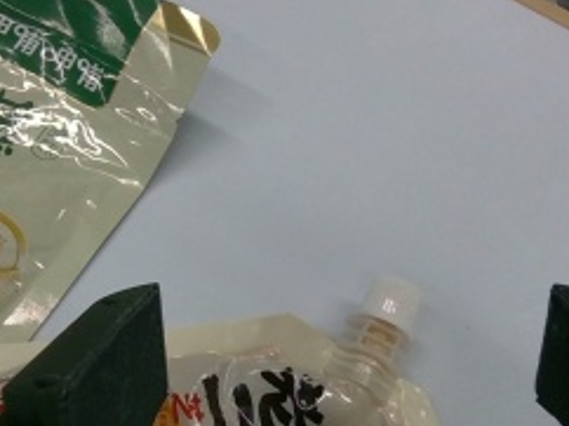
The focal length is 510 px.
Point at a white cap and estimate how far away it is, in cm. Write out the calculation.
Position in the image: (391, 304)
Opposite edges: (372, 291), (416, 312)
Size in the image = √((416 − 372)² + (312 − 291)²) = 49 px
Physical size ≈ 1.8 cm
Depth = focal length × physical size ÷ size in the image = 510 × 1.8 ÷ 49 = 18.7 cm
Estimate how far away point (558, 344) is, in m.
0.094
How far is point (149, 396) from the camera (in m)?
0.089
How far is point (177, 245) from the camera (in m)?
0.175
